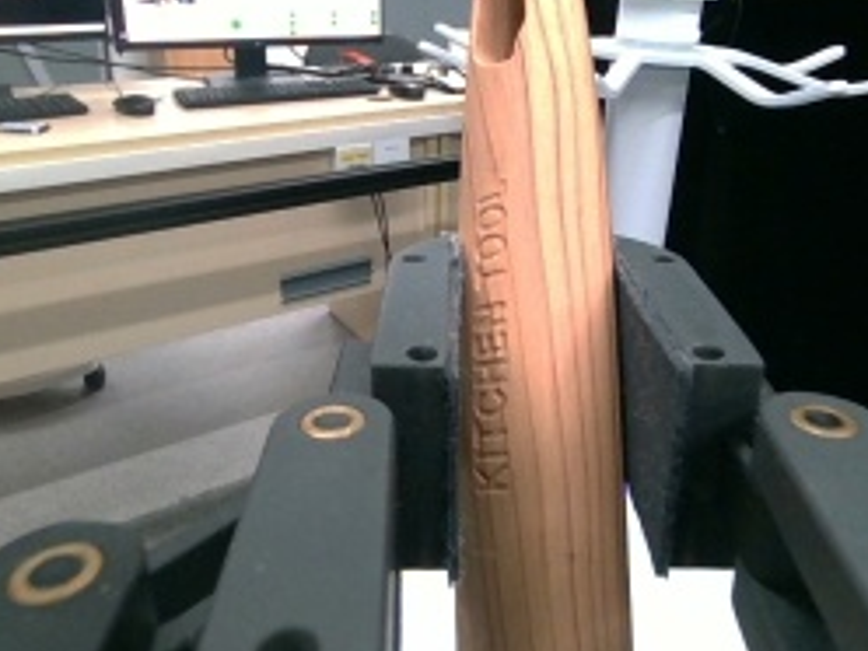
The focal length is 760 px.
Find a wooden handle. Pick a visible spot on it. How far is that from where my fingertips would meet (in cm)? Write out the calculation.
Where the fingertips would meet: pixel (516, 309), depth ≈ 11.4 cm
Wooden handle: pixel (540, 582), depth ≈ 8.7 cm
Ahead = object depth - fingertip depth = 8.7 - 11.4 = -2.7 cm
Right of the fingertips ≈ 0.1 cm
Down from the fingertips ≈ 3.0 cm
Distance = √(ahead² + right² + down²) = √((-2.7)² + 0.1² + 3.0²) = 4.0 cm
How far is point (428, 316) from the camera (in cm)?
8.4
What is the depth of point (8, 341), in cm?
136.8
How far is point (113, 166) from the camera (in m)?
1.316
